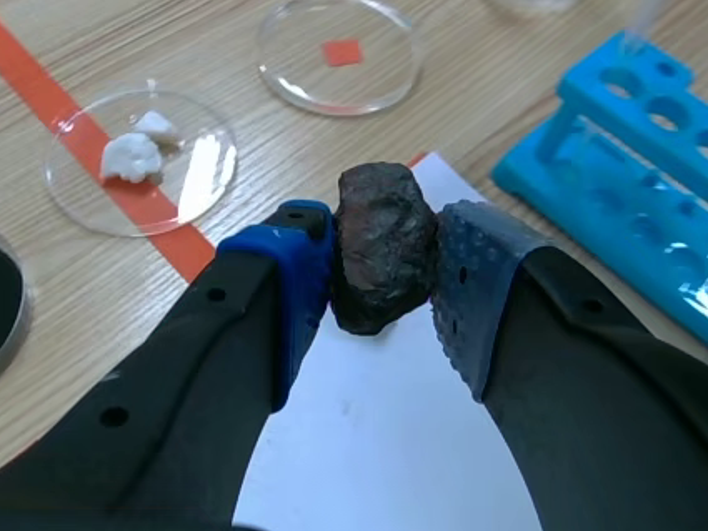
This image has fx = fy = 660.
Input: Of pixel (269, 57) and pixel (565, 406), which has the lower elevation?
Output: pixel (269, 57)
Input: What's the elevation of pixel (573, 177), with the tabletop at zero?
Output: 15 millimeters
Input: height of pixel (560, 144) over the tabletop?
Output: 23 millimeters
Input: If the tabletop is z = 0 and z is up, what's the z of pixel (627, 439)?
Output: 169 millimeters
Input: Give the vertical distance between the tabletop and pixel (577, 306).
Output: 165 millimeters
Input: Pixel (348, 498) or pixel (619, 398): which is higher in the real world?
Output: pixel (619, 398)
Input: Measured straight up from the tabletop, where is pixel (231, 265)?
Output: 154 millimeters
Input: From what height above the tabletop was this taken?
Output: 253 millimeters
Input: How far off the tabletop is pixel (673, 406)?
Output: 179 millimeters
